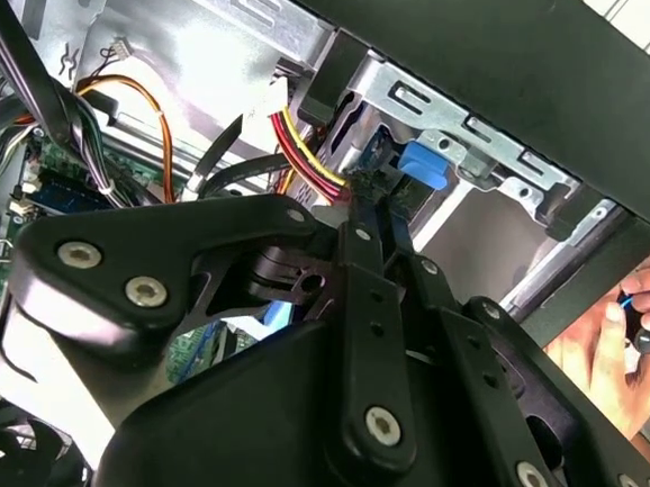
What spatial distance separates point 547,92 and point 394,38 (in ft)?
0.149

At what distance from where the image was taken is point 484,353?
9.0cm

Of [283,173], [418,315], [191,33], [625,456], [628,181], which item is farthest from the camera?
[191,33]

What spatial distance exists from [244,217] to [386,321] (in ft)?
0.127

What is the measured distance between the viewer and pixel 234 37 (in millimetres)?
267

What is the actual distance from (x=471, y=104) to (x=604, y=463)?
0.089 meters

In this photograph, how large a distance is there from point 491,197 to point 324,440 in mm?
200

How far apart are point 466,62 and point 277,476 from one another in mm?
105

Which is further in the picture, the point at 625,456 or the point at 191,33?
the point at 191,33

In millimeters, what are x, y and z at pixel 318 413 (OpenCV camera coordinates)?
(-1, 26, 70)

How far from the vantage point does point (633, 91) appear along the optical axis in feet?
0.392

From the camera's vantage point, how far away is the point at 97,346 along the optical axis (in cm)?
6.7

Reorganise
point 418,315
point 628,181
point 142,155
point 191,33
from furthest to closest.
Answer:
point 142,155 → point 191,33 → point 628,181 → point 418,315

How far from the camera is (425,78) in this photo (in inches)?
4.59

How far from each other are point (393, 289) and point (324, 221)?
45 millimetres

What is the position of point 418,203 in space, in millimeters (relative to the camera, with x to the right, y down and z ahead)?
(34, -15, 160)

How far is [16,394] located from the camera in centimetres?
7.4

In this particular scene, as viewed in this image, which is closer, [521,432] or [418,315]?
[521,432]

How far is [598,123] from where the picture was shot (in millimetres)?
124

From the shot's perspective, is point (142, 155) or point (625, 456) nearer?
point (625, 456)

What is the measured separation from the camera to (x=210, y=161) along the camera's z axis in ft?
0.803

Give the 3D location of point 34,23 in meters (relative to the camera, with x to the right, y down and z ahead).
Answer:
(-0.135, -0.103, 0.208)

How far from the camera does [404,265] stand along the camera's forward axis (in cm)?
13.1
